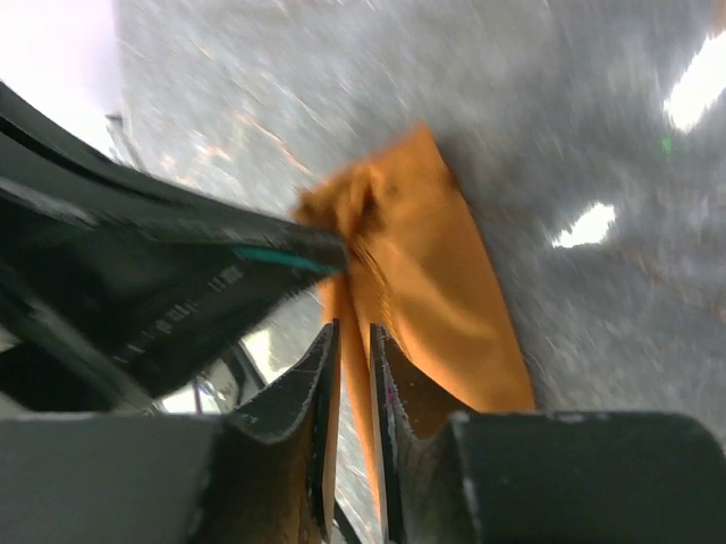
[INFO] the cloth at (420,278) lateral side relative to the gripper: right
[INFO] forward reach from the jaw tips to the cloth (cm): 1.8
